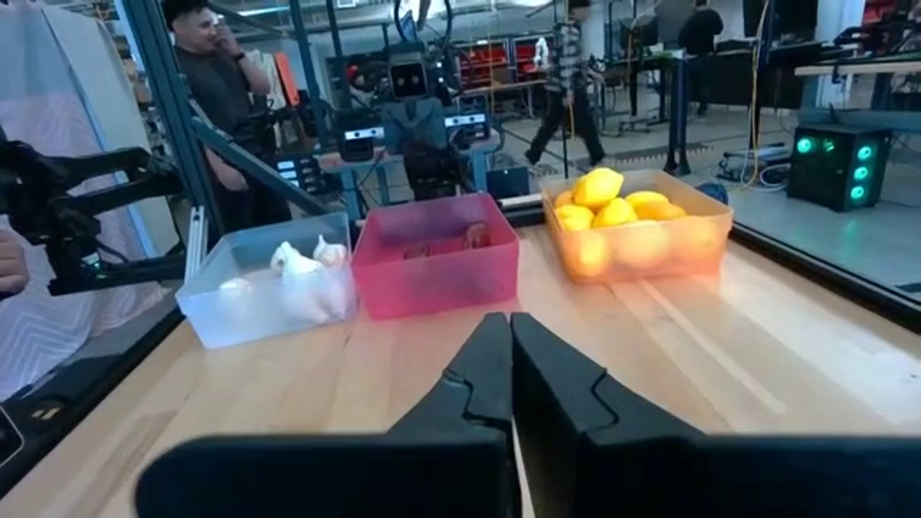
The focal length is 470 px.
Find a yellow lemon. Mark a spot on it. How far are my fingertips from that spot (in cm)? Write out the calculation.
Where the fingertips would meet: pixel (504, 338), depth ≈ 10.9 cm
Yellow lemon: pixel (612, 209), depth ≈ 59.6 cm
Forward = object depth - fingertip depth = 59.6 - 10.9 = 48.7 cm
Right of the fingertips ≈ 18.3 cm
Down from the fingertips ≈ -8.0 cm
Total distance = √(forward² + right² + down²) = √(48.7² + 18.3² + (-8.0)²) = 52.6 cm
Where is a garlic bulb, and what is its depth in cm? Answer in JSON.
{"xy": [331, 253], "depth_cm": 64.8}
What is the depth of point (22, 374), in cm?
222.6
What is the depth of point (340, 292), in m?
0.52
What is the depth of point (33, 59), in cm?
229.7
